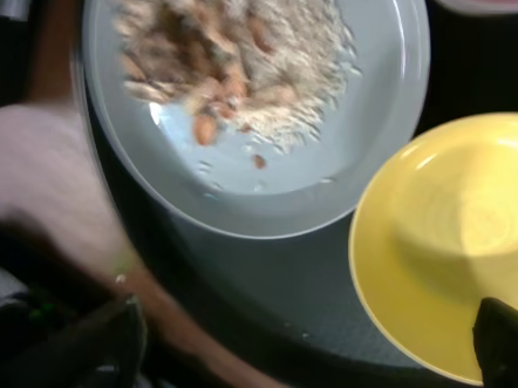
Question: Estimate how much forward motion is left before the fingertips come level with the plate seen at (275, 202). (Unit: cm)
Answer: 13.1 cm

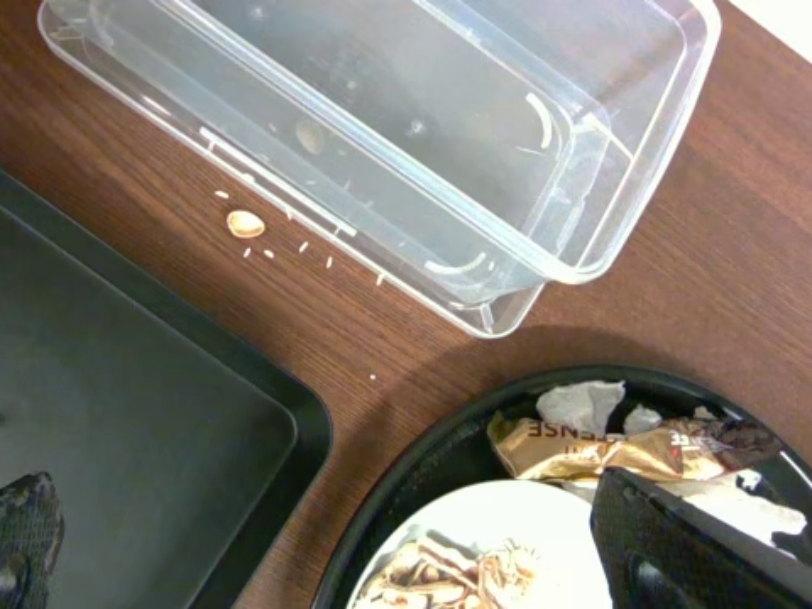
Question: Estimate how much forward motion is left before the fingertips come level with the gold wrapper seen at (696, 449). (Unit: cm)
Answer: 15.2 cm

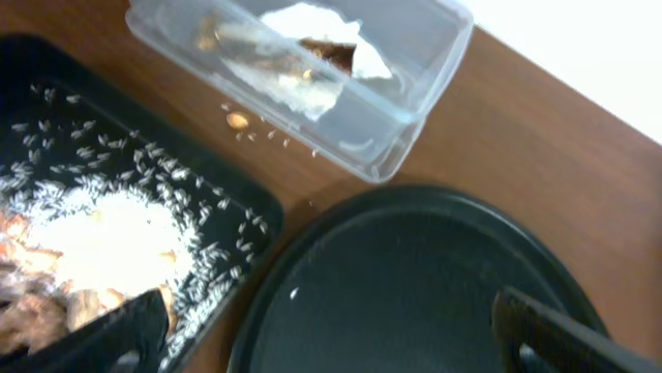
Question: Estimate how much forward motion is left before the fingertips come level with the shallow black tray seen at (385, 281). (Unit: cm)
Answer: 17.1 cm

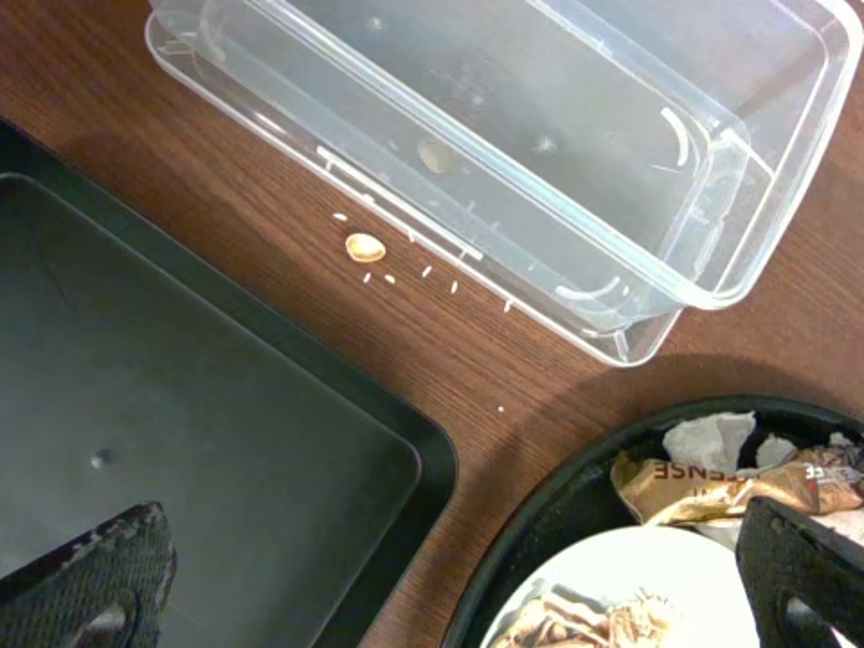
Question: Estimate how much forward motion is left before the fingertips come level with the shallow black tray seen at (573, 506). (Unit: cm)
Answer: 15.7 cm

